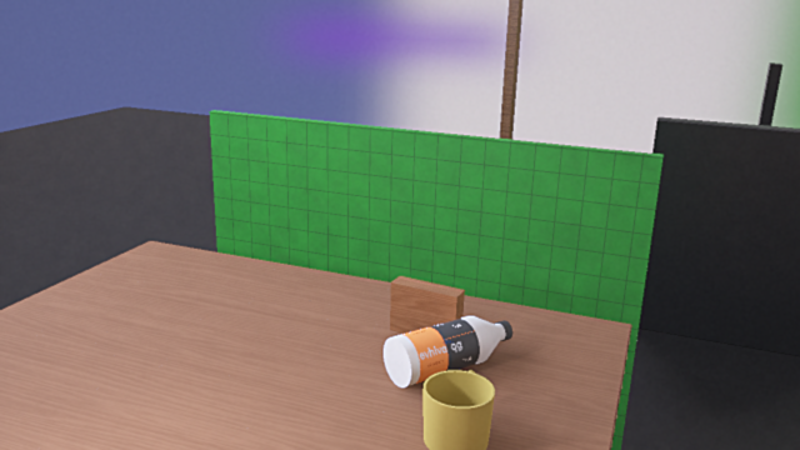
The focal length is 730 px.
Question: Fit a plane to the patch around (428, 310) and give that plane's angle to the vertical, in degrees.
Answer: 0

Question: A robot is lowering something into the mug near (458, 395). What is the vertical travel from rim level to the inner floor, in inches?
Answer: 2.7

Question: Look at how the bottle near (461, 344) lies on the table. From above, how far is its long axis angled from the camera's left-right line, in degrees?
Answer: 33

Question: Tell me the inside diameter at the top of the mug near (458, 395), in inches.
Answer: 3.2

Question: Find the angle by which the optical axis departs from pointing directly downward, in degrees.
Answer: 72

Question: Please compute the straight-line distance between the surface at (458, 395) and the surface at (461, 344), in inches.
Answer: 4.4

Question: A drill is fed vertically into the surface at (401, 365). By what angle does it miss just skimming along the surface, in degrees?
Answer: 0

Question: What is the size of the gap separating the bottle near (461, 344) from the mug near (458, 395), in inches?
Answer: 2.5

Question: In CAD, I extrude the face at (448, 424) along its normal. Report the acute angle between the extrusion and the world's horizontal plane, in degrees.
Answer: 2

